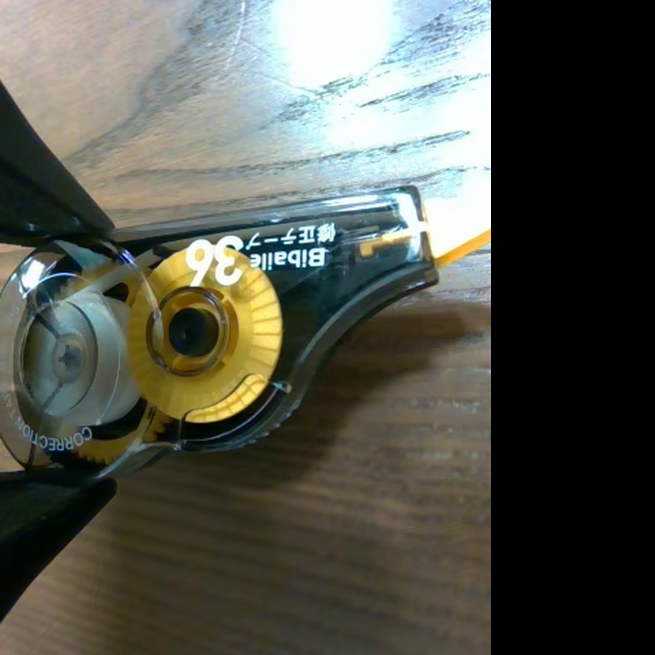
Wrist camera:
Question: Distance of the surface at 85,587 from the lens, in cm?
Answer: 12 cm

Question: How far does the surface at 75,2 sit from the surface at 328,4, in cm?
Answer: 8 cm

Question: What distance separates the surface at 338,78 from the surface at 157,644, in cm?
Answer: 14 cm

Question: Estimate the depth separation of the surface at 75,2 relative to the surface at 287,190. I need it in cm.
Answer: 4 cm

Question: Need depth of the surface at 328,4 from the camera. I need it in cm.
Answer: 9 cm

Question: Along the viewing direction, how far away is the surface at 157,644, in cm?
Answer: 11 cm

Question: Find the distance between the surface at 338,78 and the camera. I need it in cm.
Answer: 9 cm

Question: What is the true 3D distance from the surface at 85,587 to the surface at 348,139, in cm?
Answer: 13 cm

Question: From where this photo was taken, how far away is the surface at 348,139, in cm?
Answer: 9 cm

